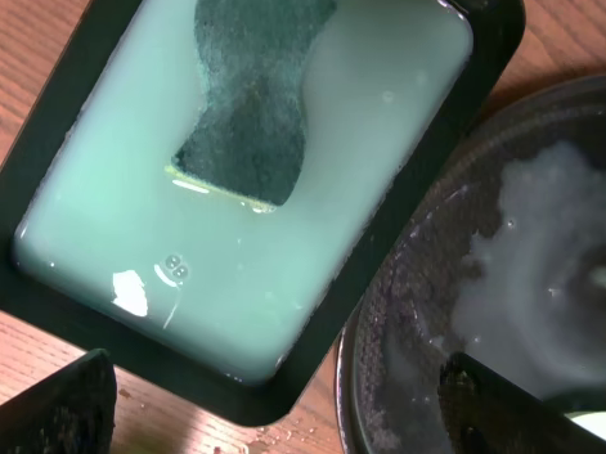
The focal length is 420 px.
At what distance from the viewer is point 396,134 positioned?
25.1 centimetres

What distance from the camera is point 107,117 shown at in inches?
8.80

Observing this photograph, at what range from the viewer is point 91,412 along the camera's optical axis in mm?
82

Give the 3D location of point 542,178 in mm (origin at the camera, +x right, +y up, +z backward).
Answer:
(150, 31, -270)

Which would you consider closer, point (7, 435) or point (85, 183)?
point (7, 435)

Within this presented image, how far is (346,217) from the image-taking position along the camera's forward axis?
25.4 centimetres

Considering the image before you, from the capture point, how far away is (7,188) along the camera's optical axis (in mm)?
208

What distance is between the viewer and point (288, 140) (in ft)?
0.740

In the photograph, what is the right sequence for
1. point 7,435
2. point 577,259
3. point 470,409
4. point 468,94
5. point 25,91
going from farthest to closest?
1. point 577,259
2. point 468,94
3. point 25,91
4. point 470,409
5. point 7,435

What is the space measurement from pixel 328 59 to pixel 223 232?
116 millimetres

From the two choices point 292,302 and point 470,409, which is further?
point 292,302

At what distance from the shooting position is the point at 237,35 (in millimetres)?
221

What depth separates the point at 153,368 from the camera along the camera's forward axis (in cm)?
23.6

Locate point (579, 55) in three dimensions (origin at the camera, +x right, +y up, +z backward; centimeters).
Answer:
(17.1, 10.6, -26.6)

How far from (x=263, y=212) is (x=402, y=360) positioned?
132mm

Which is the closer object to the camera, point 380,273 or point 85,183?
point 85,183

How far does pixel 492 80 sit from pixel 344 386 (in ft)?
0.672

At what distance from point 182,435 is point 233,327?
0.079 meters

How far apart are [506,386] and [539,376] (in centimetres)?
25.8

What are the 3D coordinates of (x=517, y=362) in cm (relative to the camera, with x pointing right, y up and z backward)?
(14.4, -9.1, -28.8)

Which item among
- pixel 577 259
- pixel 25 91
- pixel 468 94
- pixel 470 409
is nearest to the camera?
pixel 470 409

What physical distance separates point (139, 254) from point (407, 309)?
0.168 metres

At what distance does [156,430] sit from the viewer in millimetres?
258
